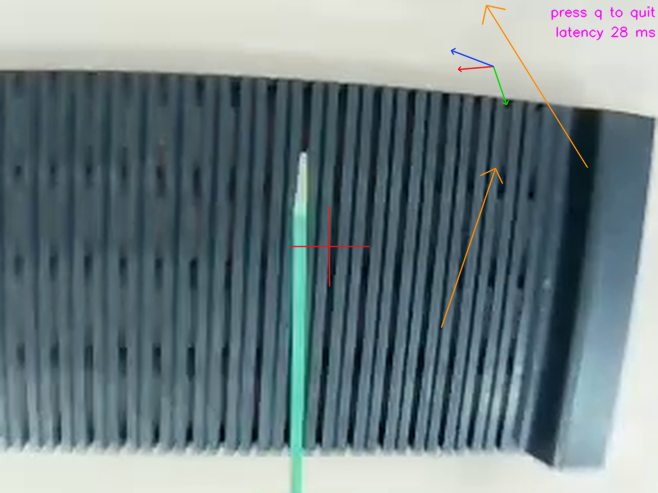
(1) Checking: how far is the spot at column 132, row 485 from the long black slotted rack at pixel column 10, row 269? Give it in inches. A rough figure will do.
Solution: ~5 in
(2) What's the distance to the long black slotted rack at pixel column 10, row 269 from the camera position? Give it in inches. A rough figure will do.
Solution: ~14 in
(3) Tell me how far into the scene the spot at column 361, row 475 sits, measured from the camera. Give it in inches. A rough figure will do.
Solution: ~16 in
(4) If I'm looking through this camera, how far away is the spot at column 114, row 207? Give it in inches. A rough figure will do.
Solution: ~14 in
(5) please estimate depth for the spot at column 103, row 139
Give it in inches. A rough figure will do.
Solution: ~14 in
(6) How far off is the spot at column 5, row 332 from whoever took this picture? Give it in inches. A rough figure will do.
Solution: ~14 in
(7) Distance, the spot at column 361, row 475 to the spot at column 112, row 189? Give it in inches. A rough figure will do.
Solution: ~8 in
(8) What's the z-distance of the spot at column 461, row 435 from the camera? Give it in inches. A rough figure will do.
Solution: ~16 in
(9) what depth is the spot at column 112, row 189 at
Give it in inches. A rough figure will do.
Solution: ~14 in
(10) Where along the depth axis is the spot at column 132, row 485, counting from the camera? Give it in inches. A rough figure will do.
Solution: ~16 in
